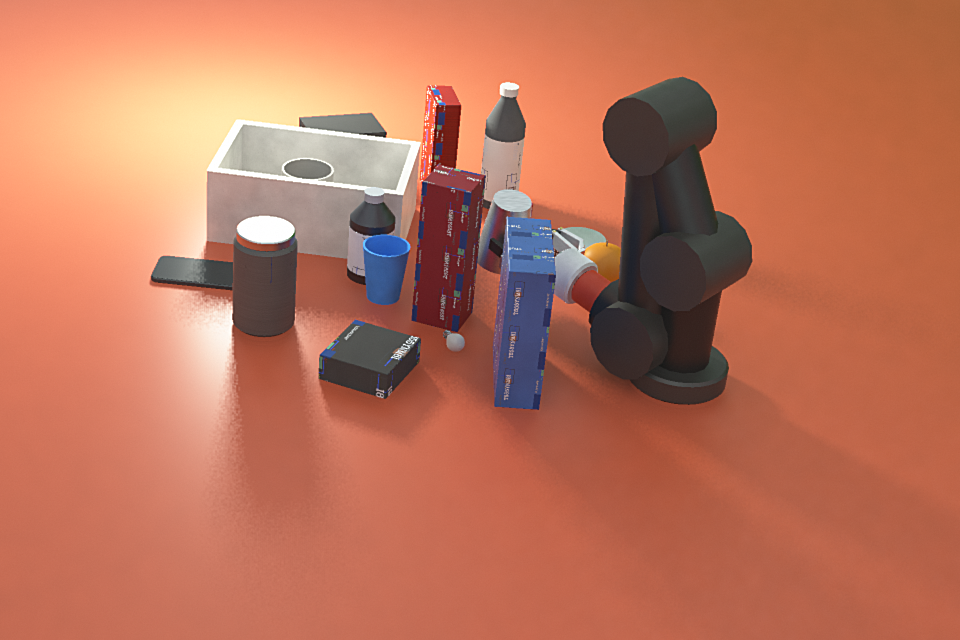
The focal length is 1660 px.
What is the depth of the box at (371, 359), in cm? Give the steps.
True span ≈ 11.7 cm
Opposite edges: (328, 346), (410, 371)
Span in pixels = √((410 − 328)² + (371 − 346)²) = 86 px
Distance from the camera = focal length × true span / span in pixels = 1660 × 11.7 / 86 = 225.8 cm
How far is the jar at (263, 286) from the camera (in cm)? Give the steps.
True span ≈ 16.6 cm
Opposite edges: (263, 336), (265, 217)
Span in pixels = √((265 − 263)² + (336 − 217)²) = 119 px
Distance from the camera = focal length × true span / span in pixels = 1660 × 16.6 / 119 = 231.6 cm
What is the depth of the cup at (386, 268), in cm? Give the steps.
True span ≈ 10.3 cm
Opposite edges: (386, 235), (386, 304)
Span in pixels = 304 − 235 = 69 px
Distance from the camera = focal length × true span / span in pixels = 1660 × 10.3 / 69 = 247.8 cm
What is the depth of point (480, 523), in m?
2.008
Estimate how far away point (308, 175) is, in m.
2.634
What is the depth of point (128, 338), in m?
2.304
